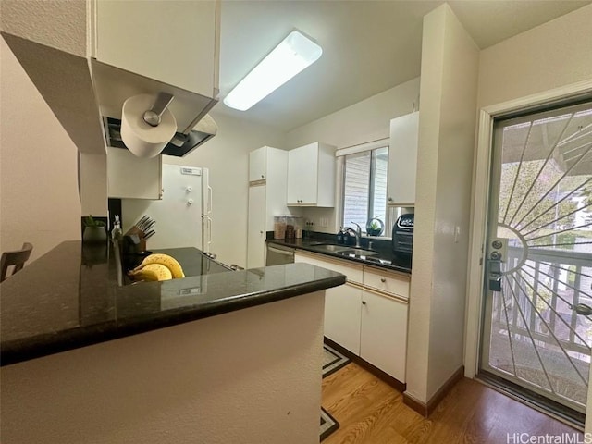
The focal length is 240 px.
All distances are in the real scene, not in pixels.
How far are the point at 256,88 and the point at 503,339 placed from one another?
3.02 m

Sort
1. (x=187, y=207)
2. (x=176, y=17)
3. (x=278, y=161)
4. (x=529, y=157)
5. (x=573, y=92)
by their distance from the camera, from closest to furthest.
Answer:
(x=176, y=17), (x=573, y=92), (x=529, y=157), (x=187, y=207), (x=278, y=161)

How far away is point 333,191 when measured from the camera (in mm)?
3082

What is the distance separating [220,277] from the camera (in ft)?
2.35

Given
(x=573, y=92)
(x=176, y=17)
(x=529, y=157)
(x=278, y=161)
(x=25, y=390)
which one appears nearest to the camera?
(x=25, y=390)

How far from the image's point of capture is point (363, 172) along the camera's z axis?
2.87m

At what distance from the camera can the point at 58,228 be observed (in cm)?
217

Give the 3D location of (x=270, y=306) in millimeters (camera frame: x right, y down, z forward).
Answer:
(-73, 242, 686)

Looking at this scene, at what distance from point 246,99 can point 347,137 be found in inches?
49.3

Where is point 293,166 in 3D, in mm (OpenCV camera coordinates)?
(-31, -742, 3232)

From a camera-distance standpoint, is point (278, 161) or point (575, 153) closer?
point (575, 153)

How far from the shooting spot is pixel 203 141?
60.8 inches

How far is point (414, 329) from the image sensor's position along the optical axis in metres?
1.61

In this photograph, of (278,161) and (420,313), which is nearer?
(420,313)

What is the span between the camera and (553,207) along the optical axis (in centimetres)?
166

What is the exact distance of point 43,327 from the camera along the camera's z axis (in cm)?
39

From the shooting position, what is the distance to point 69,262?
92 centimetres

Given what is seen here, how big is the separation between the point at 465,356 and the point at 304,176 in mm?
2387

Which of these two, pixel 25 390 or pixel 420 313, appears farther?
pixel 420 313

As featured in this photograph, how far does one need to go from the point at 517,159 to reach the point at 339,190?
167 centimetres

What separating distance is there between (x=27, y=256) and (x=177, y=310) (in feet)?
5.81

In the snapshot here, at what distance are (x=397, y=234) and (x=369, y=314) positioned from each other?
2.37ft

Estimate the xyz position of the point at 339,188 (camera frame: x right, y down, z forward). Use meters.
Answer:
(0.56, -0.43, 3.06)
